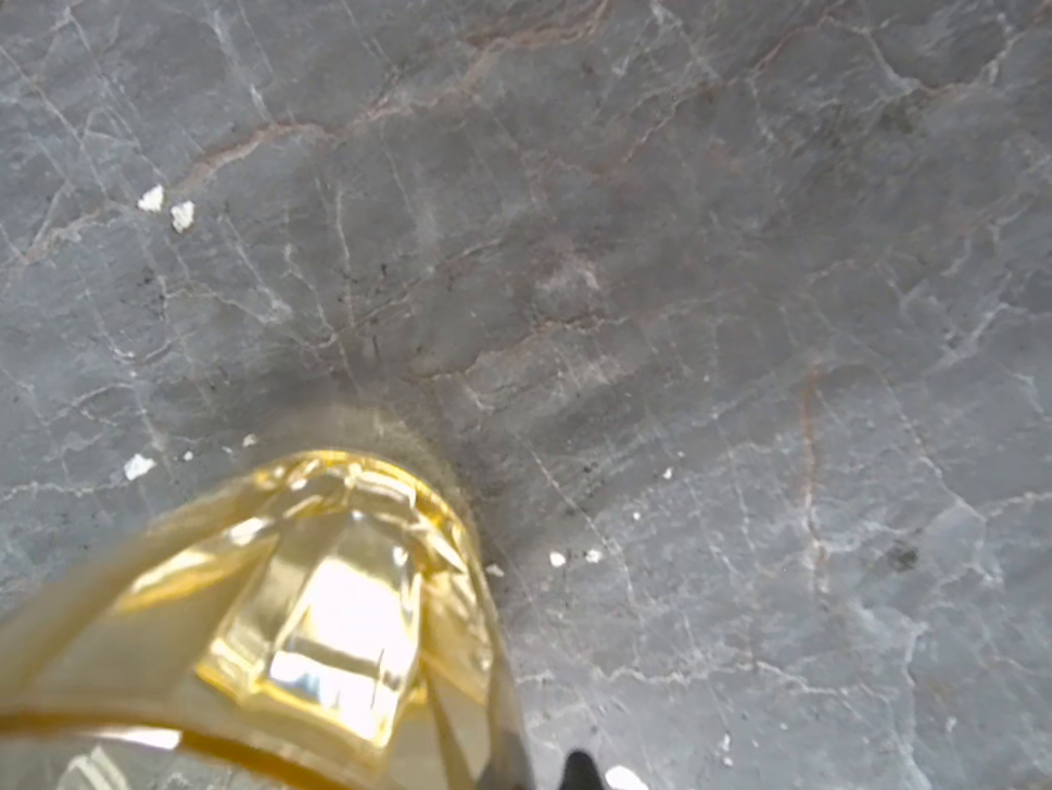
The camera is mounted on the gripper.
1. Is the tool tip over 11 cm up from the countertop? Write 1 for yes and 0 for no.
0
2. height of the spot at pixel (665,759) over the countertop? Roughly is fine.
0 cm
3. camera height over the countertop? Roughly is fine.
15 cm
